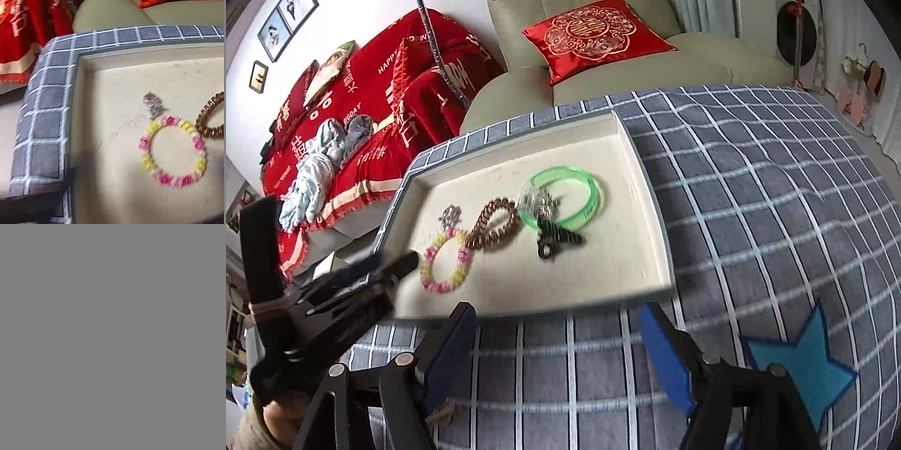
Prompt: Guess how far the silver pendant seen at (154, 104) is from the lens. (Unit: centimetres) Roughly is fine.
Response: about 20 cm

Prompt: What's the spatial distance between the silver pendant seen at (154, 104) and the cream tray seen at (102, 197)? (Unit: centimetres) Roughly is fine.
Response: about 11 cm

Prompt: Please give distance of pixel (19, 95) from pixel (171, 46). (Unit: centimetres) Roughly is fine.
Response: about 108 cm

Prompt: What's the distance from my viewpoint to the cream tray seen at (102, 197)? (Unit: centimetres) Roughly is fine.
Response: about 15 cm

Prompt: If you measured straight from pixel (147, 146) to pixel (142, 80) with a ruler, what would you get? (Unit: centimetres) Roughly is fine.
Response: about 9 cm

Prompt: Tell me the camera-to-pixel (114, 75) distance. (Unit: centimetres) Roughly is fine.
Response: about 24 cm

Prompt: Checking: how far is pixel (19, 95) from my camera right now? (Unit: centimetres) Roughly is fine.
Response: about 107 cm

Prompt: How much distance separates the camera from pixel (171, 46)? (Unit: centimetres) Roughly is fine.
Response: about 23 cm

